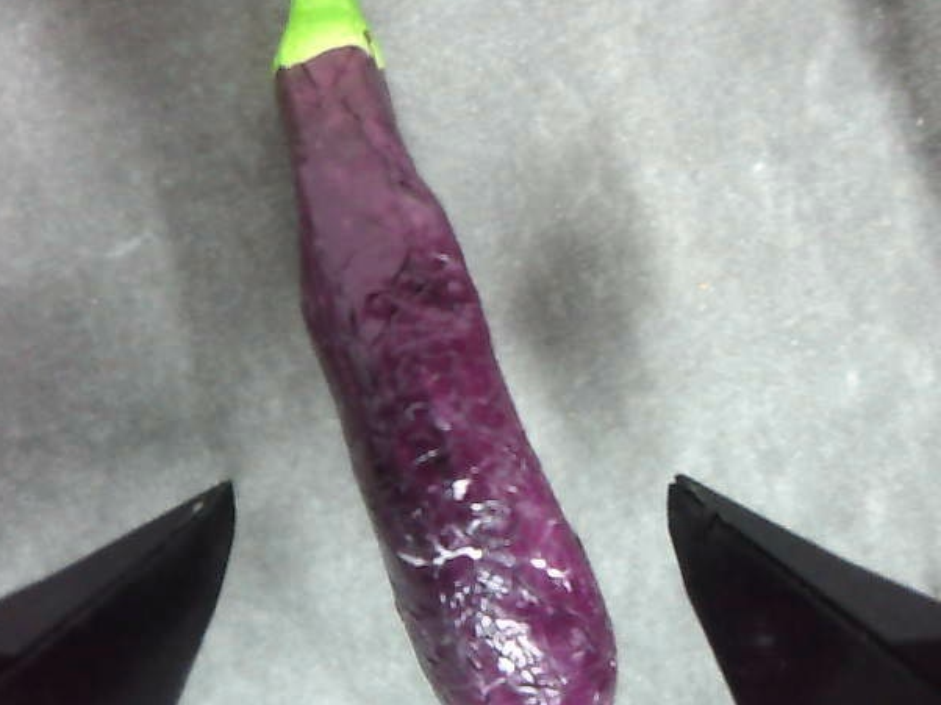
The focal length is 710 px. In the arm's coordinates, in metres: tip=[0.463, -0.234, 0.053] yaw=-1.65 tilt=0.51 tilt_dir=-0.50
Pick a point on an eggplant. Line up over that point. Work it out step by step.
Eggplant: pixel (433, 452)
Going straight down, the gripper lands at: (452, 502)
Offset right in the picture ~ -0.005 m
Offset up in the picture ~ 0.010 m
Picture right, in the arm's axes = (cos(yaw), sin(yaw)) = (cos(-1.65), sin(-1.65)) = (-0.079, -0.997)
Picture up, in the arm's axes = (-sin(yaw), cos(yaw)) = (0.997, -0.079)
Move = offset right * picture right + offset up * picture up = -0.005 * (-0.079, -0.997) + 0.010 * (0.997, -0.079) = (0.010, 0.004) m
Goal = tip + move = (0.463, -0.234) + (0.010, 0.004) = (0.473, -0.230) m
Length of the move = sqrt(0.010**2 + 0.004**2) = 0.011 m
Lined up already (within 0.02 m)? 0.011 < 0.02, so yes
